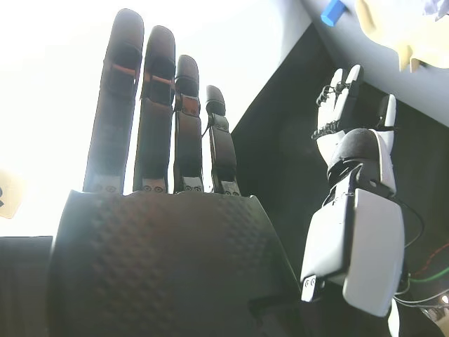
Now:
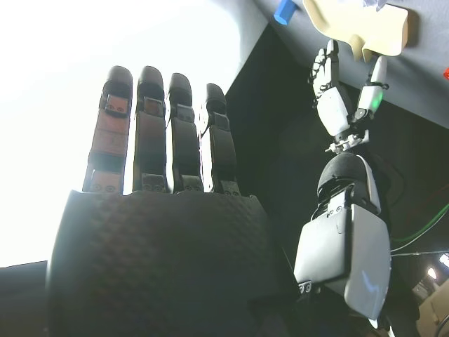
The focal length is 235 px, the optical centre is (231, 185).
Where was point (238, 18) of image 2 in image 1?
[282, 16]
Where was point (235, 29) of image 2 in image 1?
[277, 26]
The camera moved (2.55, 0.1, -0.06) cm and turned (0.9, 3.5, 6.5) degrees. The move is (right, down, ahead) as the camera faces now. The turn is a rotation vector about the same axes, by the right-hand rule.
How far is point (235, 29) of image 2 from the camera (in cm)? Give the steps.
Match in image 1: (277, 26)
Lens distortion: small
With the camera's turn undone = (277, 26) rotated by (-0.9, -3.5, -6.5) degrees = (244, 29)
Disparity in x = 244 - 235 = 9 px, too small to triangulate
Estimated depth ≈ 58.4 cm
